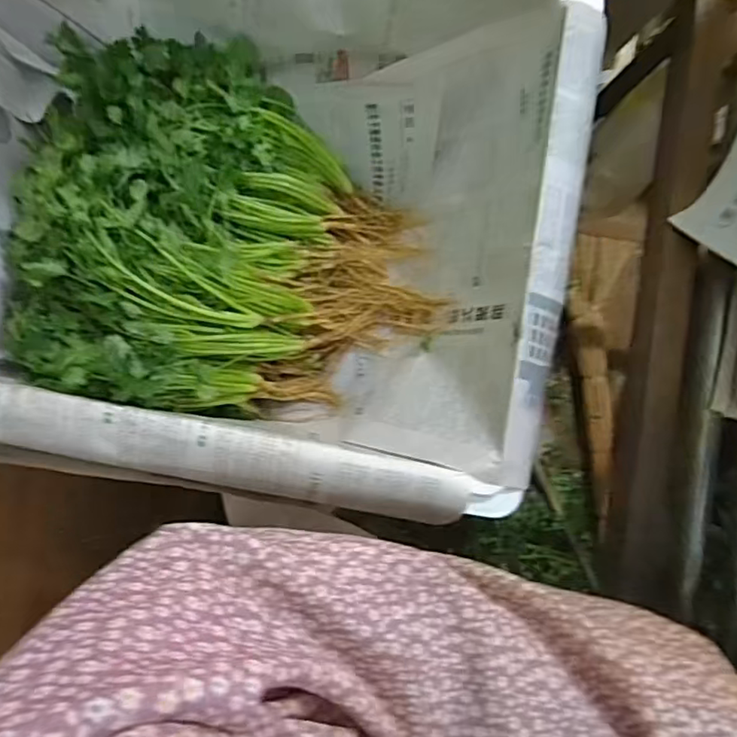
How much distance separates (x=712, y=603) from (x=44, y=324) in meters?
0.600

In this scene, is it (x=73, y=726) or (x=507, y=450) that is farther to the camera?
(x=507, y=450)

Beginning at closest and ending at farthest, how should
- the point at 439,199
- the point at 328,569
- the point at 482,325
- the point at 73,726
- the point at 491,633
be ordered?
1. the point at 73,726
2. the point at 328,569
3. the point at 491,633
4. the point at 482,325
5. the point at 439,199

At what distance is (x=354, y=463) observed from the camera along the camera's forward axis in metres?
0.456

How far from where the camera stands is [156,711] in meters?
0.134

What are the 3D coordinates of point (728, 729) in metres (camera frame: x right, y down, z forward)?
(0.167, 0.172, 0.305)

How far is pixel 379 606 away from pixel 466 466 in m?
0.238

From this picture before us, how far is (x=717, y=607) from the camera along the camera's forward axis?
52.1cm

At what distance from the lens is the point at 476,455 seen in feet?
1.574

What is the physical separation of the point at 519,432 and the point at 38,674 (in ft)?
1.292

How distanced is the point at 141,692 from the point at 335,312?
463mm

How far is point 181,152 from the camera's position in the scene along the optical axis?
0.520m

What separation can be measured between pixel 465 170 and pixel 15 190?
40.5cm

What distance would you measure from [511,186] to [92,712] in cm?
49.5

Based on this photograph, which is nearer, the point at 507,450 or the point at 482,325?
the point at 507,450

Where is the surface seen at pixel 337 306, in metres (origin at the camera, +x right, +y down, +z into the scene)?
(-0.035, -0.060, 0.583)

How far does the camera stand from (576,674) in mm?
332

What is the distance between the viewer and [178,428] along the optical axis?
43.9cm

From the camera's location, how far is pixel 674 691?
309mm

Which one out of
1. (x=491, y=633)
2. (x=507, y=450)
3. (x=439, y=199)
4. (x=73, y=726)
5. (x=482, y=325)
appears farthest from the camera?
(x=439, y=199)

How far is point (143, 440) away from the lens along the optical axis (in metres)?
0.436

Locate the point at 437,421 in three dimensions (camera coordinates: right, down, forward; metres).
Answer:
(0.052, 0.045, 0.507)

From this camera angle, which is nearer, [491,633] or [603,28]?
[491,633]
